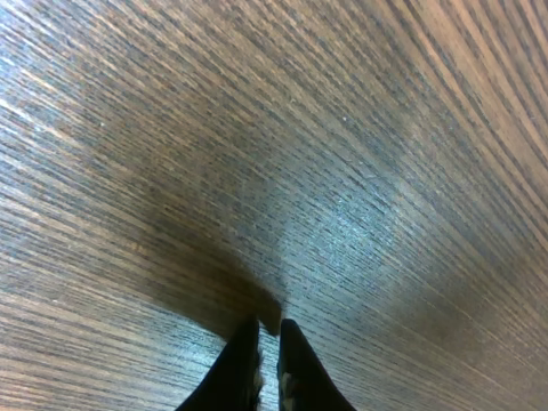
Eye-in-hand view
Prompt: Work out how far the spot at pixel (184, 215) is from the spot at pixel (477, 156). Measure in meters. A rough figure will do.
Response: Approximately 0.07 meters

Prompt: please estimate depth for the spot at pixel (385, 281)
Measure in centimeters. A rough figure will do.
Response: Approximately 10 centimeters

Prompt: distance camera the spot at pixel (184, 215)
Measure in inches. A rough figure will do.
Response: Approximately 3 inches

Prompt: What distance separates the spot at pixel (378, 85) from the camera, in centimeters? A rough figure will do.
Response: Approximately 8 centimeters

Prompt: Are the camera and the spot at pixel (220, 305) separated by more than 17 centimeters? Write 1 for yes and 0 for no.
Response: 0

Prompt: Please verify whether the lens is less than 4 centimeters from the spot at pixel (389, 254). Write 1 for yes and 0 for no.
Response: 0

